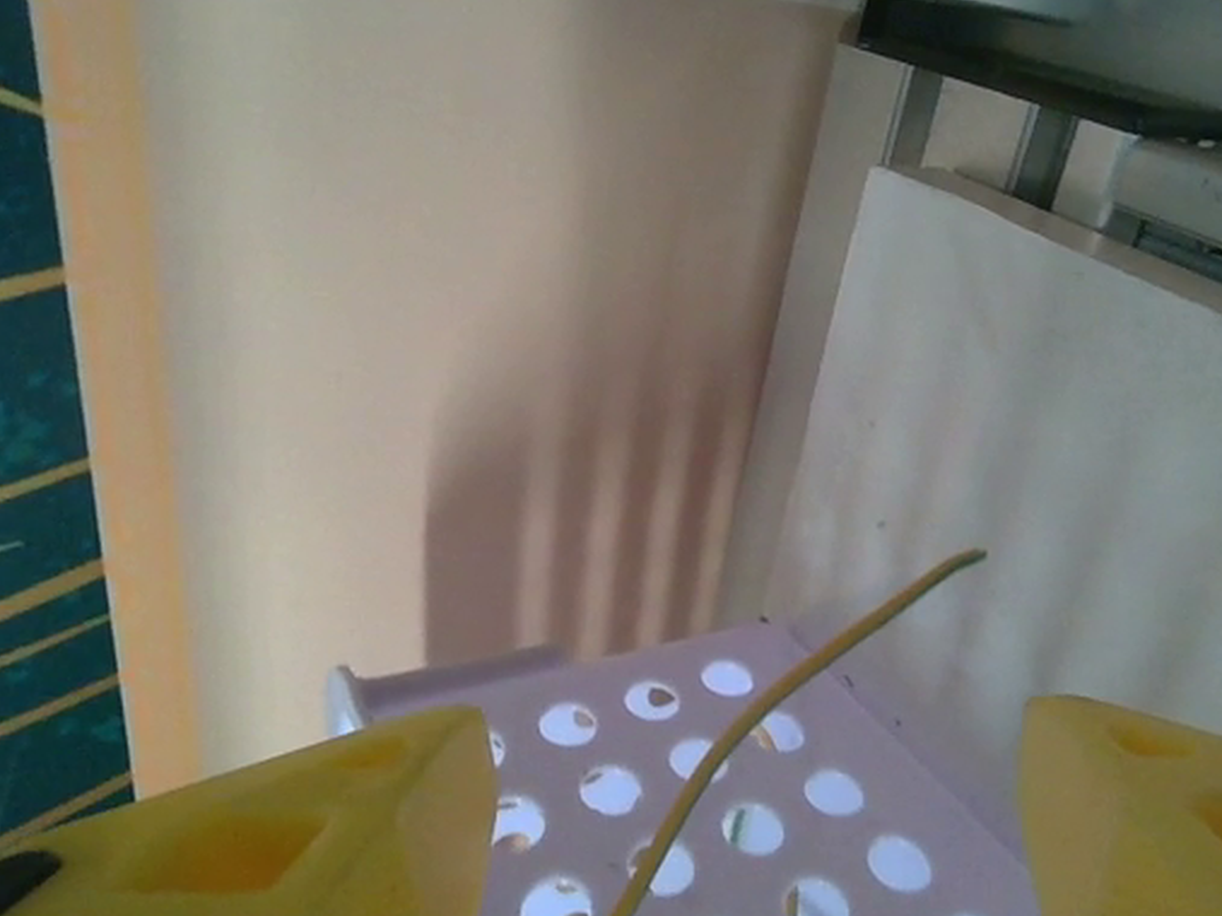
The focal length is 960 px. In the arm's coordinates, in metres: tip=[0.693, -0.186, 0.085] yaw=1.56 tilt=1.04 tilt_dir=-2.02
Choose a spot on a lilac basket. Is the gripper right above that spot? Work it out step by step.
Lilac basket: at (815, 784)
Where the gripper would land: (1134, 629)
Offset right in the image: about -0.038 m
Offset up in the image: about -0.030 m
Image right, in the arm's axes = (cos(yaw), sin(yaw)) = (cos(1.56), sin(1.56)) = (0.011, 1.000)
Image up, in the arm's axes = (-sin(yaw), cos(yaw)) = (-1.000, 0.011)
Move = offset right * image right + offset up * image up = -0.038 * (0.011, 1.000) + (-0.030) * (-1.000, 0.011) = (0.030, -0.038) m
Goal = tip + move = (0.693, -0.186) + (0.030, -0.038) = (0.723, -0.224) m
Length of the move = sqrt(0.030^2 + (-0.038)^2) = 0.048 m
Lined up (within 0.02 m)? 0.048 >= 0.02, so no
